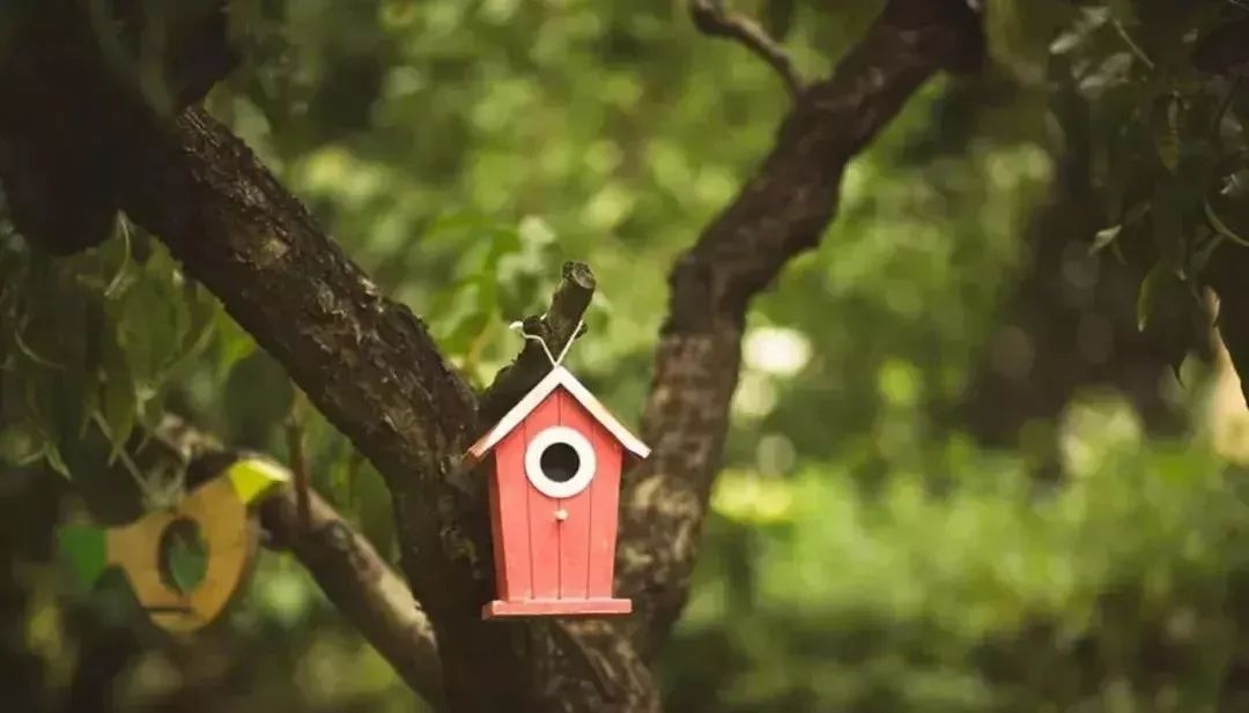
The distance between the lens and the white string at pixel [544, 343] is 1.86 m.
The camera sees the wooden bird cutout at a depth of 2.32 m.
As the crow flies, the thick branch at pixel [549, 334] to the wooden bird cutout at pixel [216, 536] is 0.60 m.
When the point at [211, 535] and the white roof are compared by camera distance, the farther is the point at [211, 535].
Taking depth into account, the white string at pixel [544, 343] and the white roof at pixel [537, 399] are 0.04 m apart.
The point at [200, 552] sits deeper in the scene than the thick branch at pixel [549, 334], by 0.50 m.
